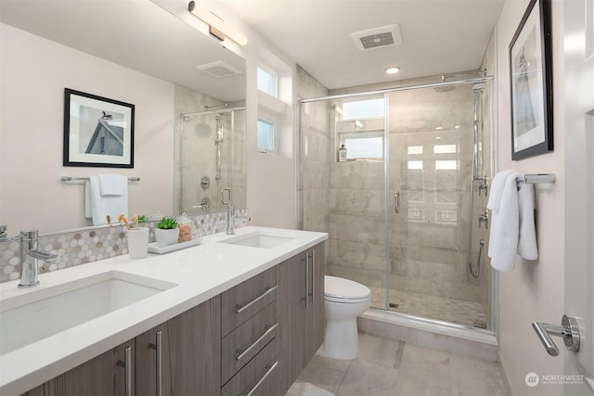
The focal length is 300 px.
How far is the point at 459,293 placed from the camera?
9.39 ft

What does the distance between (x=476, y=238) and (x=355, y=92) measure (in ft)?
6.67

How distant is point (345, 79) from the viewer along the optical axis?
3.23 meters

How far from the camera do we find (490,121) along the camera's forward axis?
2.28m

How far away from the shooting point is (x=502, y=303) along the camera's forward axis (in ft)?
6.49

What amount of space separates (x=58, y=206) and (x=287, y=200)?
174 centimetres

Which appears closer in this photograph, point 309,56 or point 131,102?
point 131,102

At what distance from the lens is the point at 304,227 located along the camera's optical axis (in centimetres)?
292

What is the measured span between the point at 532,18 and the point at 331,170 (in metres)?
2.20

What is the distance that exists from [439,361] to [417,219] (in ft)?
4.31

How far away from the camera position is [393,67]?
2.87 meters

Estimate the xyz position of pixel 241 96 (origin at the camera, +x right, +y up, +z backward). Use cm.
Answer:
(-38, 69, -203)

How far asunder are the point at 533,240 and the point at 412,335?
1455 millimetres

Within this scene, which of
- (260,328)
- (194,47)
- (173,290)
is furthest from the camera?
(194,47)

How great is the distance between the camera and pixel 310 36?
229 centimetres

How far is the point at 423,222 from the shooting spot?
9.78ft

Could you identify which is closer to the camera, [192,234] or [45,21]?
[45,21]

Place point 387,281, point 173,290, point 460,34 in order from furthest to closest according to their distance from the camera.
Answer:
point 387,281
point 460,34
point 173,290

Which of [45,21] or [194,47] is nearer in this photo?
[45,21]

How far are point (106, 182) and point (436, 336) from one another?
2.39 meters

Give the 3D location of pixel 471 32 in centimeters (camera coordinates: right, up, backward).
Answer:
(131, 123, -222)

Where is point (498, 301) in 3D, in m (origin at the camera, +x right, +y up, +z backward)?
(1.42, -0.73, -2.10)

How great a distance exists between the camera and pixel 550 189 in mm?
1077
